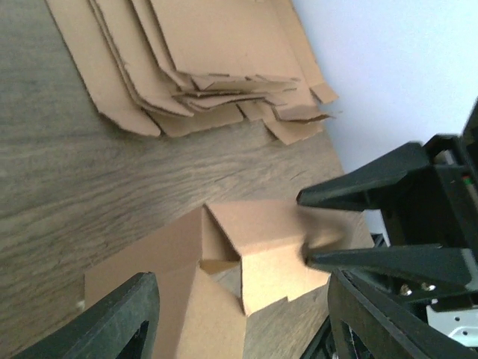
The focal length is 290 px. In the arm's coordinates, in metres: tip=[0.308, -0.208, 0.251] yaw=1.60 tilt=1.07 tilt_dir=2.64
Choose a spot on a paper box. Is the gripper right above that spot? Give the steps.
Paper box: at (259, 235)
Spot straight below the gripper: (61, 305)
Gap right in the image ≈ 0.042 m
Gap up in the image ≈ 0.031 m
Image right, in the arm's axes = (cos(yaw), sin(yaw)) = (cos(1.60), sin(1.60)) = (-0.029, 1.000)
Image up, in the arm's axes = (-sin(yaw), cos(yaw)) = (-1.000, -0.029)
Move = gap right × image right + gap up × image up = 0.042 × (-0.029, 1.000) + 0.031 × (-1.000, -0.029) = (-0.032, 0.041) m
Goal = tip + move = (0.308, -0.208) + (-0.032, 0.041) = (0.276, -0.167) m
Distance to move = √((-0.032)² + 0.041²) = 0.052 m
Lined up (within 0.02 m)? 0.052 ≥ 0.02, so no
